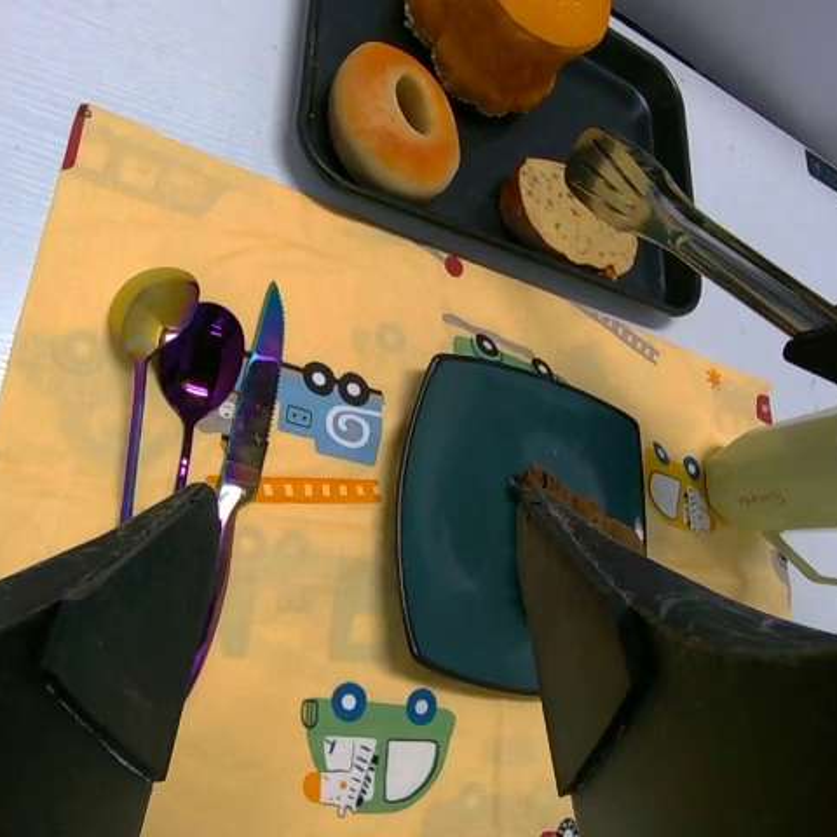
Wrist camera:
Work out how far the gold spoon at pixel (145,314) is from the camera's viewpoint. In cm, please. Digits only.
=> 30.9
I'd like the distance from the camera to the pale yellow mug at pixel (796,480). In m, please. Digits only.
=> 0.444
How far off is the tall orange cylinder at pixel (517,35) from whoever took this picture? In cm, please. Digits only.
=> 40.8
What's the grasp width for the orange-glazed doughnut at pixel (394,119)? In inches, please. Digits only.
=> 3.5
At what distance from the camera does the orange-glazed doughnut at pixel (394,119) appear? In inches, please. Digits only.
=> 15.2
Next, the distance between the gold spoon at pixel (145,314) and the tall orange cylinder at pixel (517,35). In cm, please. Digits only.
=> 28.0
